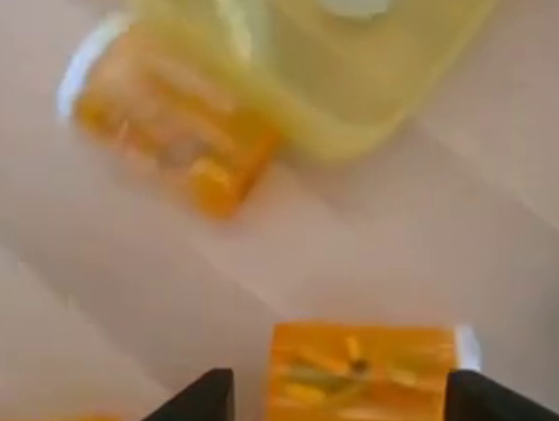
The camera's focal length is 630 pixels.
Next: overall length of the orange bottle @ (137,95).

approx. 71 mm

How much is the width of the orange bottle @ (137,95)?

approx. 37 mm

Compute the depth of the orange bottle @ (137,95) in camera coordinates.

approx. 200 mm

